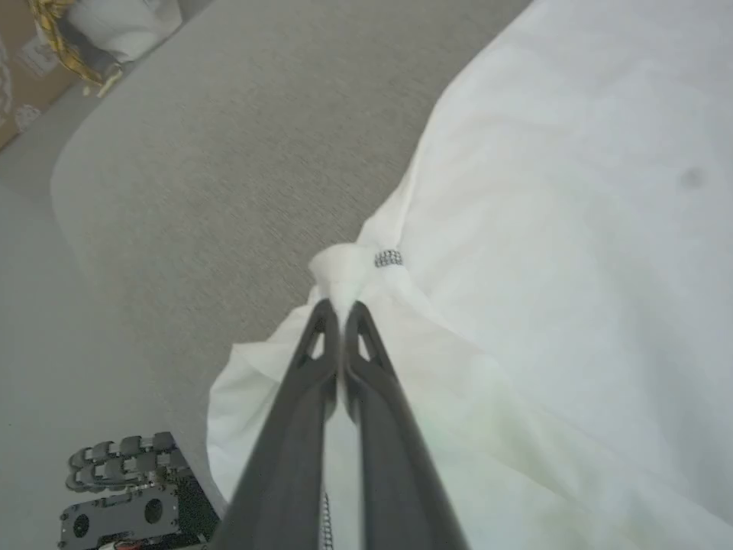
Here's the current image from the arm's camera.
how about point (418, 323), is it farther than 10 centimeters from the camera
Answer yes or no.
Yes

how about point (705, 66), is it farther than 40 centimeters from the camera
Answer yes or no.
No

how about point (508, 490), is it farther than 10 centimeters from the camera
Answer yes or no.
Yes

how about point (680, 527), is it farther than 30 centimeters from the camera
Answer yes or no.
No

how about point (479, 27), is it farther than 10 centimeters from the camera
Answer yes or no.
Yes

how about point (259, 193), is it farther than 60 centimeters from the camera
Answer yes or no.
No

